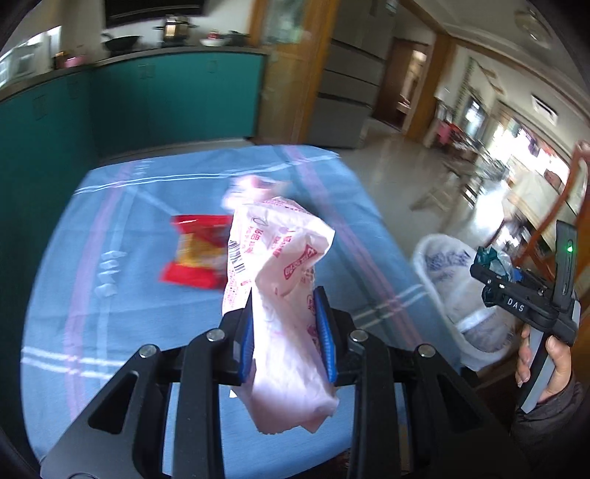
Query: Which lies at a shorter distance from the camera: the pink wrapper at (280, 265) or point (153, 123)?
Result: The pink wrapper at (280, 265)
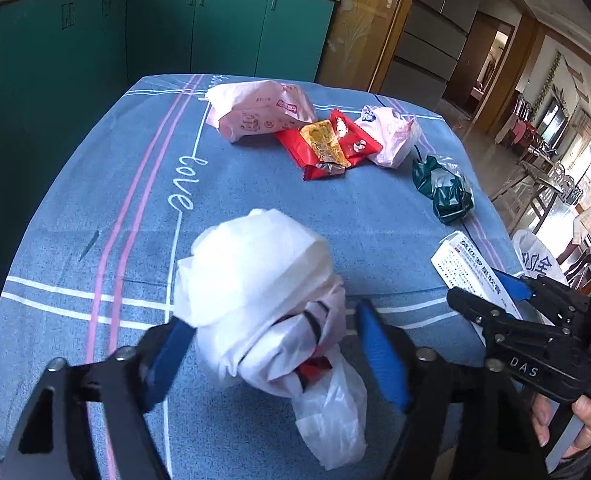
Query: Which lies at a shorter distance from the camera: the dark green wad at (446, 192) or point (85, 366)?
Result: Point (85, 366)
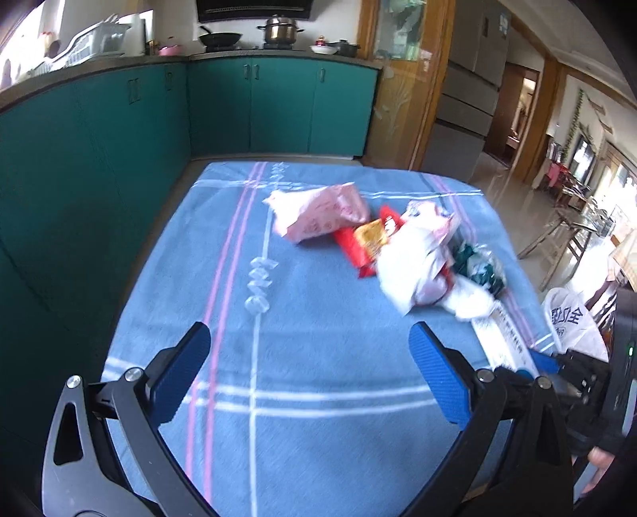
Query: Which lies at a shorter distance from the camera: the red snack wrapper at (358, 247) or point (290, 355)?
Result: Point (290, 355)
